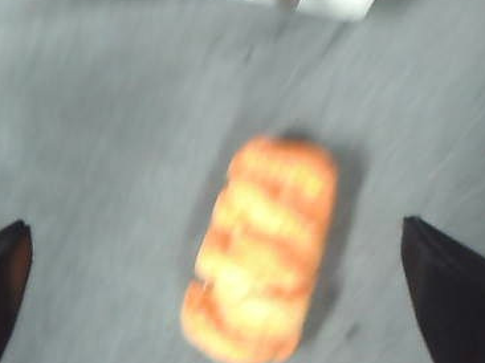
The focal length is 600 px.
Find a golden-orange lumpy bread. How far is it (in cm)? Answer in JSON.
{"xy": [245, 308], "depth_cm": 27.4}
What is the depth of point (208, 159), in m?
0.35
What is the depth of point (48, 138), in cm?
38.6
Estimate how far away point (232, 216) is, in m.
0.29
